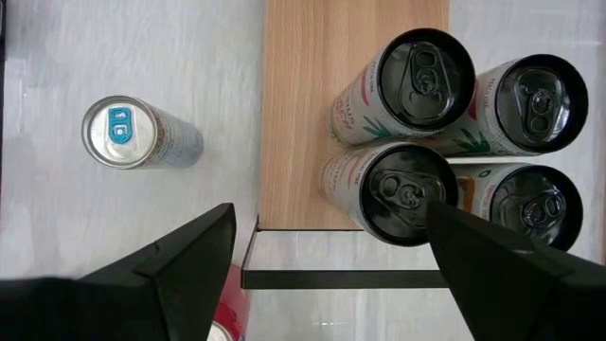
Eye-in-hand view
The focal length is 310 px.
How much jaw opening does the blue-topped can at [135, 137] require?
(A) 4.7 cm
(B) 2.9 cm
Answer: A
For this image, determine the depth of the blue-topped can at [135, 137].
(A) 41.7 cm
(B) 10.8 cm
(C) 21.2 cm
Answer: C
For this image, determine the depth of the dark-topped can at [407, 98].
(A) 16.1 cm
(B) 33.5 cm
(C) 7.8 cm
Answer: A
